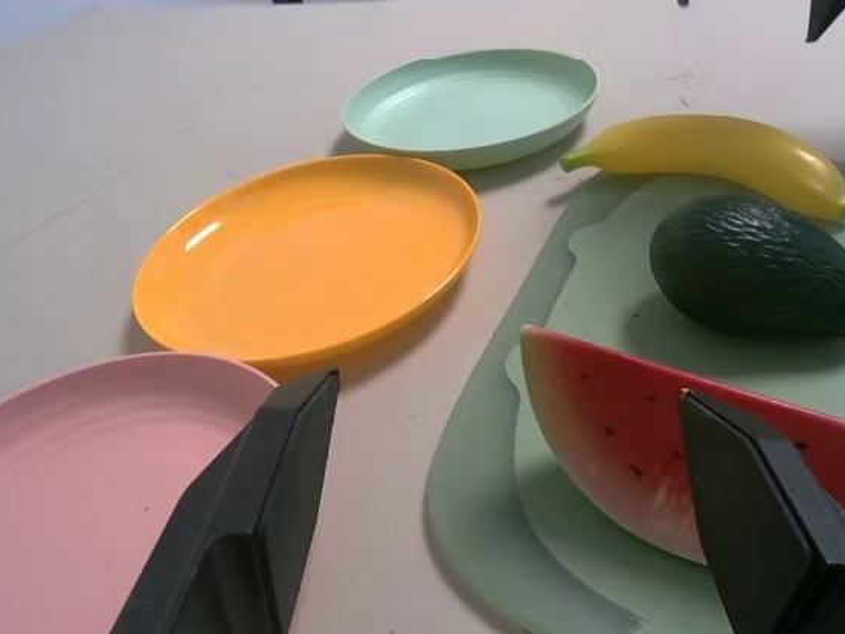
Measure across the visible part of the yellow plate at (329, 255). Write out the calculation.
Actual size ≈ 19.3 cm
Edge pixels: (137, 319), (477, 206)
Apparent size = √((477 − 137)² + (319 − 206)²) = 358 px
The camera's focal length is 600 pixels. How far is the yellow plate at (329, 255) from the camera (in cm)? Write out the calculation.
Depth = focal length × actual size / apparent size = 600 × 19.3 / 358 = 32.3 cm
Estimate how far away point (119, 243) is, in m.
0.41
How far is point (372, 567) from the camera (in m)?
0.21
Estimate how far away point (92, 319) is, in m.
0.35
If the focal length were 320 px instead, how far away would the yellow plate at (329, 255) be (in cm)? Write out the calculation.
Depth = focal length × actual size / apparent size = 320 × 19.3 / 358 = 17.3 cm
